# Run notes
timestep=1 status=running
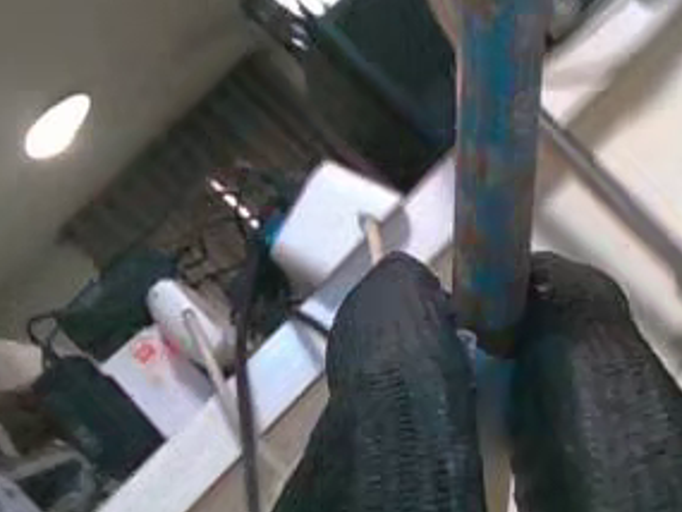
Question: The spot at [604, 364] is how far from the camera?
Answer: Approximately 7.6 cm

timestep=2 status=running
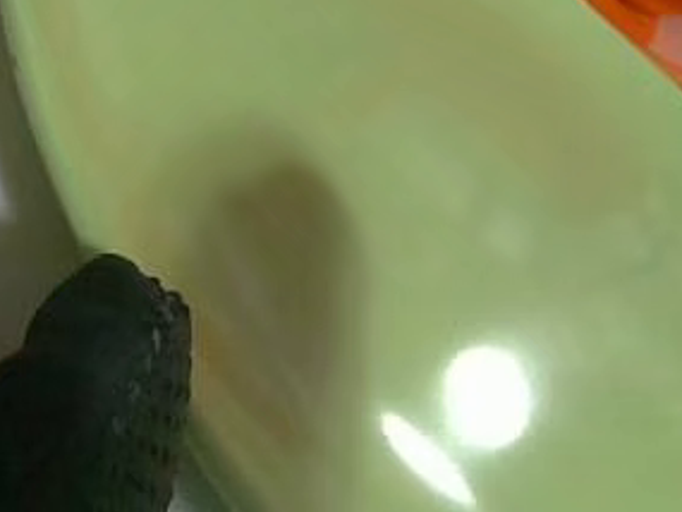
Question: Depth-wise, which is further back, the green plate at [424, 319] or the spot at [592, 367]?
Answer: The spot at [592, 367]

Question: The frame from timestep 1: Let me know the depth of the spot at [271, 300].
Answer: Approximately 57.9 cm

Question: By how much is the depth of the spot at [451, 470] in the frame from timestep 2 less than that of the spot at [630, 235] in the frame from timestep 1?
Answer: 40.2 cm

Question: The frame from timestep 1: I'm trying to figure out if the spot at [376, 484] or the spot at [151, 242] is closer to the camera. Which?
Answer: The spot at [376, 484]

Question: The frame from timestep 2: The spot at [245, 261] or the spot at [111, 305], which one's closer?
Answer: The spot at [111, 305]

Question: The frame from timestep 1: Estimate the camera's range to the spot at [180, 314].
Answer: Approximately 56.9 cm

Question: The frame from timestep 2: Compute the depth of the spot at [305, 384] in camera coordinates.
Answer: Approximately 13.6 cm

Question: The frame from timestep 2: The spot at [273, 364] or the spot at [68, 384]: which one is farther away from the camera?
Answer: The spot at [273, 364]

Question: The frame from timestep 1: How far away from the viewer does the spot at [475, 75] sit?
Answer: Approximately 7.8 cm

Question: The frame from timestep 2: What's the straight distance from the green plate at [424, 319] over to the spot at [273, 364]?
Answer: Approximately 3.6 cm

